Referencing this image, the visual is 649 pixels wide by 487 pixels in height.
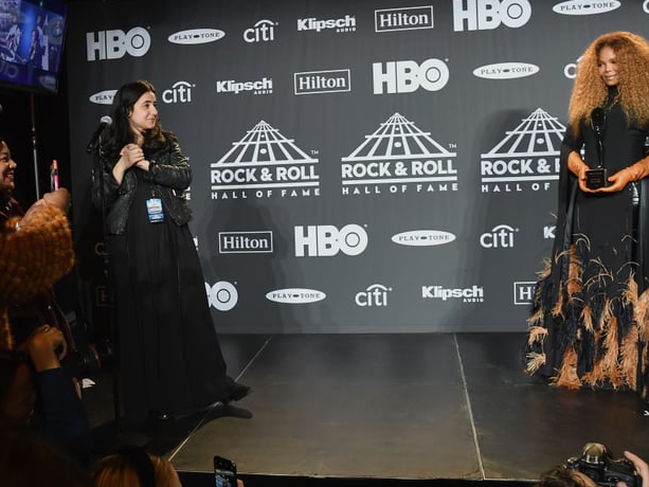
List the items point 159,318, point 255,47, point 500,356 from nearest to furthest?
point 159,318
point 500,356
point 255,47

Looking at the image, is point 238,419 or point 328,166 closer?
point 238,419

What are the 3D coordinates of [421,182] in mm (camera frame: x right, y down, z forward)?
(686, -434, 5502)

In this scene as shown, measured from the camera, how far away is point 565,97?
5360 mm

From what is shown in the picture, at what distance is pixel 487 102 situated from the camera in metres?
5.43

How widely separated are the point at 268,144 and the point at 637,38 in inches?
103

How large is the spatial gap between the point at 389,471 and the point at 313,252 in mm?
2826

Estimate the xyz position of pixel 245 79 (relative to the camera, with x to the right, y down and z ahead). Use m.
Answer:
(-0.59, -1.22, 5.66)

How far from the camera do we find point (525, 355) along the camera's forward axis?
4.33 meters

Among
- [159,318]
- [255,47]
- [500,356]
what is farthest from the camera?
[255,47]

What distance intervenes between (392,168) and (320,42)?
3.49 feet

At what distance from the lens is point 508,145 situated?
541 centimetres

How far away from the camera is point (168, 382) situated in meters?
3.66

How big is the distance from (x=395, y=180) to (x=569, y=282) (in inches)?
70.0

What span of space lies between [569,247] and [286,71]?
2.52m

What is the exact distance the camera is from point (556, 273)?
4.12 meters

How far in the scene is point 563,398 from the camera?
3.84m

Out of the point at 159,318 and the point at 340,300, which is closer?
the point at 159,318

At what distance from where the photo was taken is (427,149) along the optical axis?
5.49 m

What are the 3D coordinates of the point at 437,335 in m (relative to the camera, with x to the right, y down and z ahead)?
(0.78, 0.64, 5.44)

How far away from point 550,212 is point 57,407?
4330 mm

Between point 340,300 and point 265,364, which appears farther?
point 340,300

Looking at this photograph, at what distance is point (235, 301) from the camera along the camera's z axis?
5.74 meters
